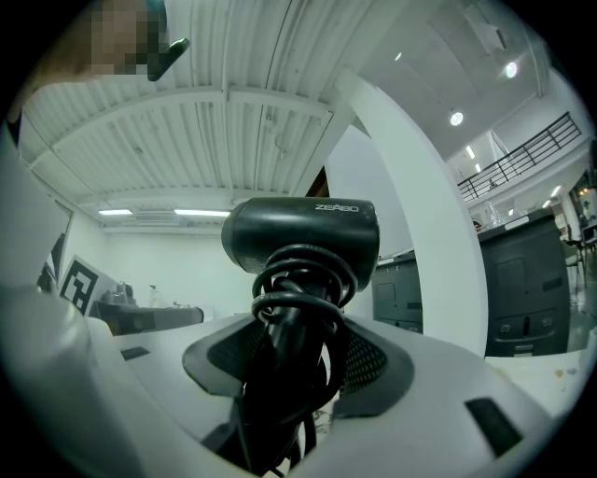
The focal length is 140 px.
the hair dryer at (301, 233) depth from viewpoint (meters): 0.10
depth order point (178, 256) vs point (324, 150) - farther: point (178, 256)
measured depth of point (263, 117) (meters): 1.20
